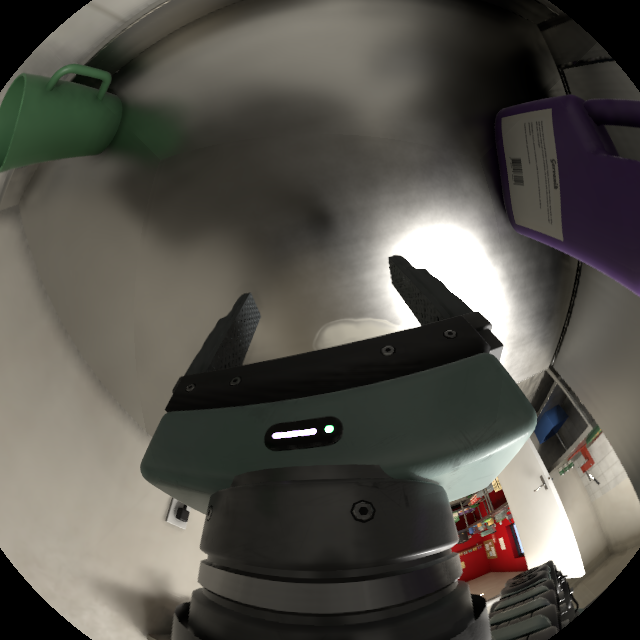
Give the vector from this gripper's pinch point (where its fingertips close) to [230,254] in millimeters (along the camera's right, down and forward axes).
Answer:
(-98, -46, 54)

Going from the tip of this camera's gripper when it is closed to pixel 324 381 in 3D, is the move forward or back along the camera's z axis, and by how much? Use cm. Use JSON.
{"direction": "back", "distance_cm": 11.9}

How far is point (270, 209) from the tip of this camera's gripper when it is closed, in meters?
0.10

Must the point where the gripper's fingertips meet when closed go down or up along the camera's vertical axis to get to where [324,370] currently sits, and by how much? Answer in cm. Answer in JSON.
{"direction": "down", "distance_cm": 4.0}

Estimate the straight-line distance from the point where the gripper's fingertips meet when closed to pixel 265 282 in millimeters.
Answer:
96

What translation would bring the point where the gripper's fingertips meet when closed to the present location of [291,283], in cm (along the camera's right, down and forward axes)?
(-3.2, -1.4, 7.3)

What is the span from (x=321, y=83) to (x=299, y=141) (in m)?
0.07

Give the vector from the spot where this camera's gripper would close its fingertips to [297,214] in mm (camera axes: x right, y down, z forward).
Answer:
(-23, -79, 35)

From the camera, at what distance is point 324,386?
6.3 centimetres

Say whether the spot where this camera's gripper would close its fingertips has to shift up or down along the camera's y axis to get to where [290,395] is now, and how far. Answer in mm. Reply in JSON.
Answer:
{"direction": "down", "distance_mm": 47}

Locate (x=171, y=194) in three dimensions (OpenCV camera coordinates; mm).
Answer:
(-163, -138, 198)

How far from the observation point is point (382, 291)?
0.26 m

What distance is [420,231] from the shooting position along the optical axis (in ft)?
0.74

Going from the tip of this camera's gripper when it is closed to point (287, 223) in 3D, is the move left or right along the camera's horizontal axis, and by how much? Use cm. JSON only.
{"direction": "left", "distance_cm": 3.4}

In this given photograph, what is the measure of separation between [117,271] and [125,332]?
10.6cm

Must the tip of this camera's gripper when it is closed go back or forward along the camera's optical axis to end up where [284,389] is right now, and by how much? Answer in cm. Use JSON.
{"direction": "back", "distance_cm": 11.8}

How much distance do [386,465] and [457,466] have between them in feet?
0.05

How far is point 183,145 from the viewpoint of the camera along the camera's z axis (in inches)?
6.76

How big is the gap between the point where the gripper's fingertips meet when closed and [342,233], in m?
0.08

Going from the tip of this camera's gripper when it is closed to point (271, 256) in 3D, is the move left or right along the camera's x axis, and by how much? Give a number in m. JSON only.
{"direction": "left", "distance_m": 0.052}
